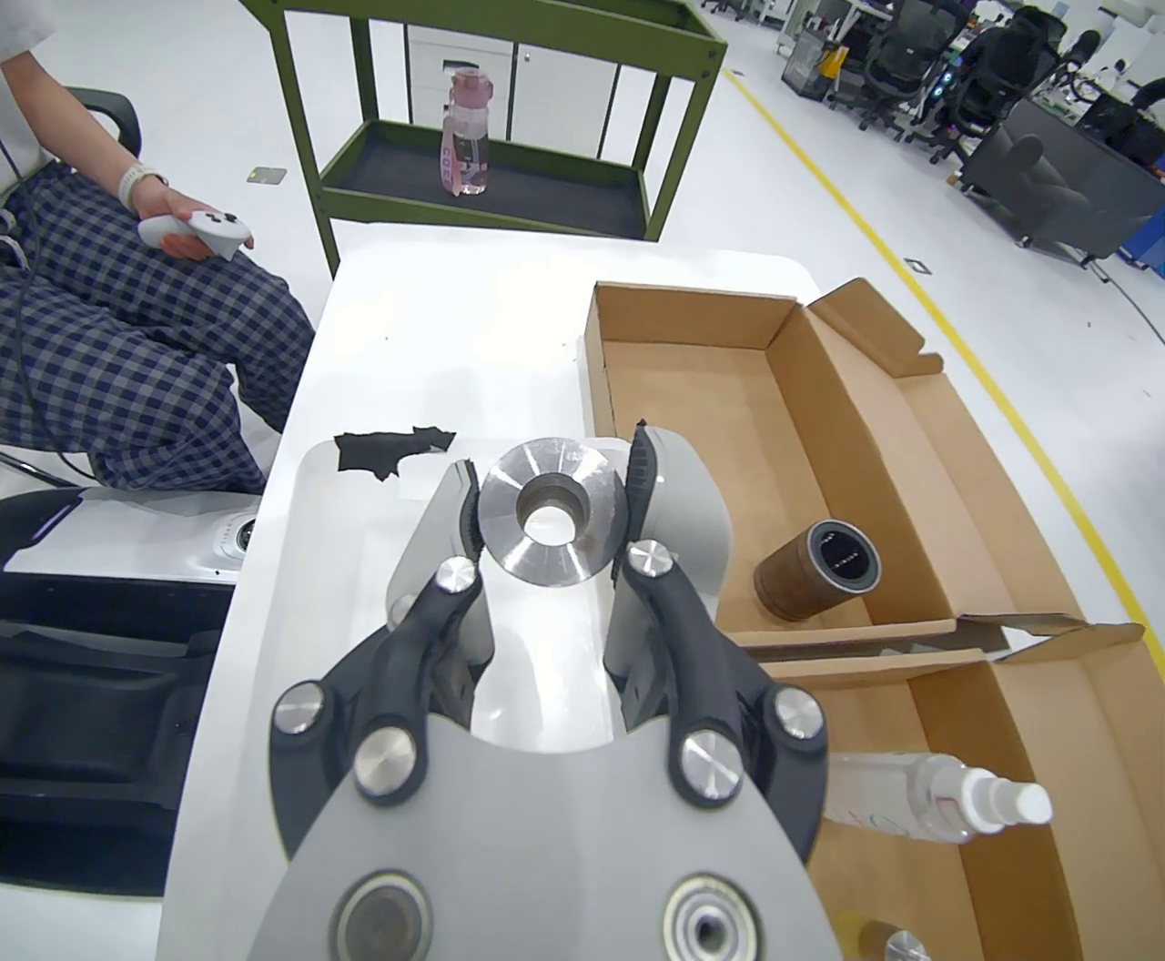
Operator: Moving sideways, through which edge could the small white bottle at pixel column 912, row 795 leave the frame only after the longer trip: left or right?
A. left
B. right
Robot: A. left
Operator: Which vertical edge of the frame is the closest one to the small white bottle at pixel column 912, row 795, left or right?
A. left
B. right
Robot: B. right
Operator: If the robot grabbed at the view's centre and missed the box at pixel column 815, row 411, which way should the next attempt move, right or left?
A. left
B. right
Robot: B. right
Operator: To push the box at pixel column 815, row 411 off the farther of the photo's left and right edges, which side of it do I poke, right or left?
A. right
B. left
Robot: A. right
